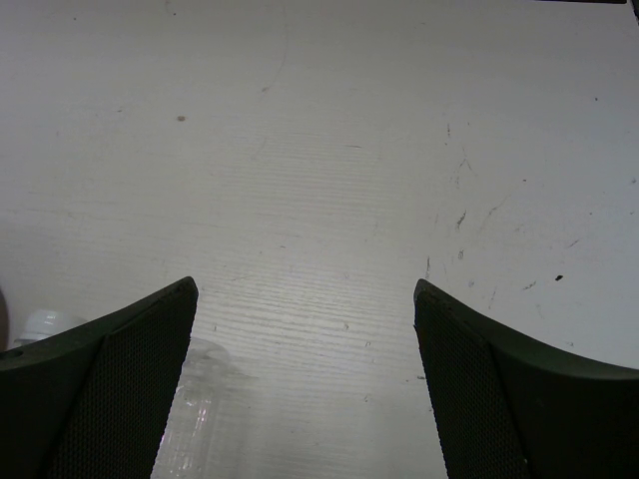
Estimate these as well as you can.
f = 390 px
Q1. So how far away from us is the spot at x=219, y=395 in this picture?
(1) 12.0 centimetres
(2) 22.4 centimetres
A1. (2)

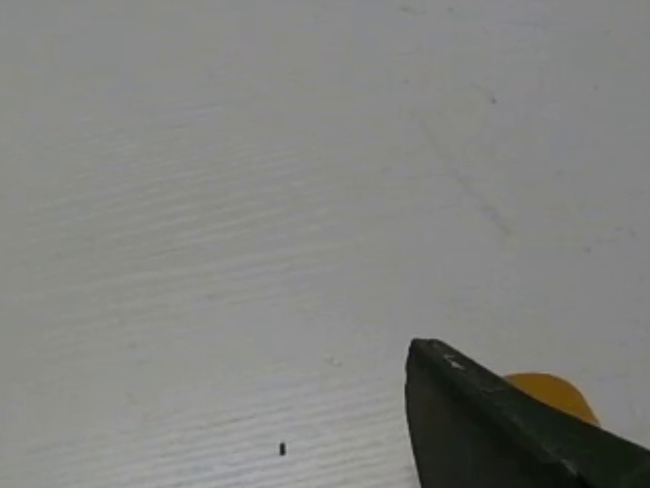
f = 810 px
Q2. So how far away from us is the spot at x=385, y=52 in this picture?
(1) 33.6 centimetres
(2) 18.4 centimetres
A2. (1)

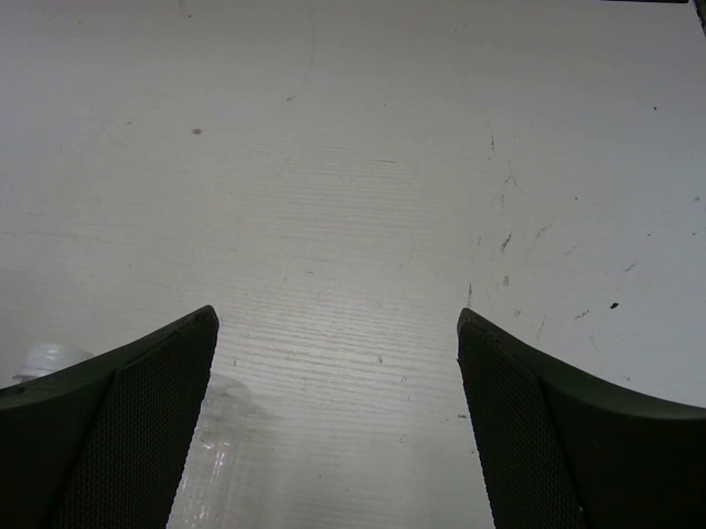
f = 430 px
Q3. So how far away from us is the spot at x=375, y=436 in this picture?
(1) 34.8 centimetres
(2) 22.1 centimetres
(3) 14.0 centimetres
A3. (2)

